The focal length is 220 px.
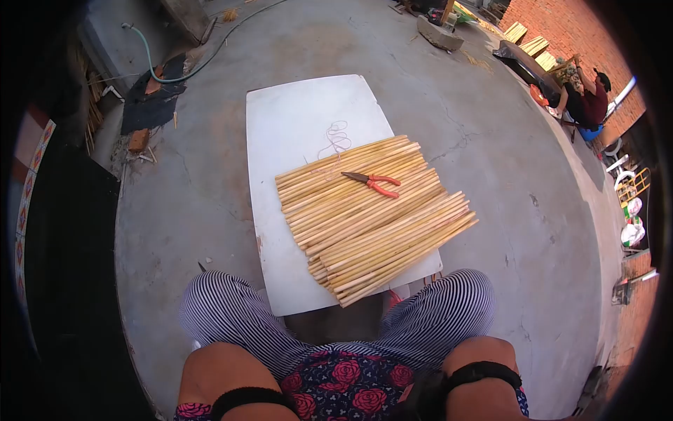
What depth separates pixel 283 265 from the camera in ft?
1.586

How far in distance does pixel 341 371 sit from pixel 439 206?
428 mm

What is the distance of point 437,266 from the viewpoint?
1.652ft

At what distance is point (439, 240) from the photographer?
18.50 inches

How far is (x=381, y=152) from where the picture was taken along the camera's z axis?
56.9 centimetres

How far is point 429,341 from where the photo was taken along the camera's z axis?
29.2 centimetres

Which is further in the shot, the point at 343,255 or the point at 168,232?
the point at 168,232

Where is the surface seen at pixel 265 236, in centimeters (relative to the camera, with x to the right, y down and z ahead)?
(-17.1, 4.1, 50.4)

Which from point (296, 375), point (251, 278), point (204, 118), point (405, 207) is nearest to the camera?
point (296, 375)

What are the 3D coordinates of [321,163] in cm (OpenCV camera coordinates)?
(-3.7, -14.5, 55.1)

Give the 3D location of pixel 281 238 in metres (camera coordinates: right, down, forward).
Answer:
(-0.129, 0.047, 0.500)

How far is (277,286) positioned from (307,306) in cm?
8.1

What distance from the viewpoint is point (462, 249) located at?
2.337 feet

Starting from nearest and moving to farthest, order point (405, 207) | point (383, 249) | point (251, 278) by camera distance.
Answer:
1. point (383, 249)
2. point (405, 207)
3. point (251, 278)

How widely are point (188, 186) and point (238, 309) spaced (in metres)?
0.646

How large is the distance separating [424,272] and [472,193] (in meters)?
0.508

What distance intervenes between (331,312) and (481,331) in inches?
18.78

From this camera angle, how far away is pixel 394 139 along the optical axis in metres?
0.590

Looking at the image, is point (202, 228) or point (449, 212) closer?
point (449, 212)

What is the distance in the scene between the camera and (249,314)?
0.318 m

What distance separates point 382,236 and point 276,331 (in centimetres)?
29.7

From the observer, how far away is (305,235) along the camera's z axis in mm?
500
